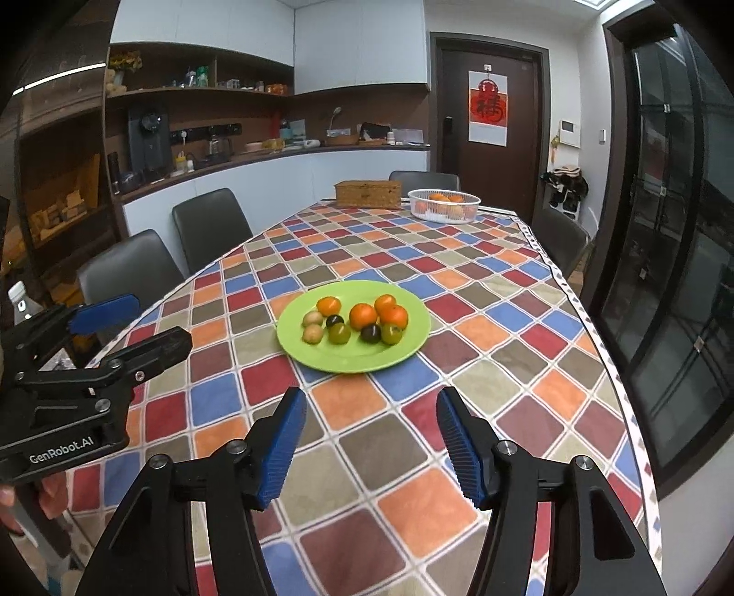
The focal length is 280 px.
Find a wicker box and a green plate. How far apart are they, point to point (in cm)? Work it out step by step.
Wicker box: pixel (353, 193), depth ≈ 101.8 cm
Green plate: pixel (355, 356), depth ≈ 35.1 cm
Offset in the image plane ≈ 52.4 cm
Depth offset = 101.8 - 35.1 = 66.7 cm
Total distance = sqrt(offset in the image plane^2 + depth offset^2) = sqrt(52.4^2 + 66.7^2) = 84.8 cm
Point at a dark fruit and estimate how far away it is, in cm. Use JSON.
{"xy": [370, 333], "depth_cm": 36.7}
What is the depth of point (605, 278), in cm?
144.2
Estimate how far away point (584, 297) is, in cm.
166.4
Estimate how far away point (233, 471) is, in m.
0.07
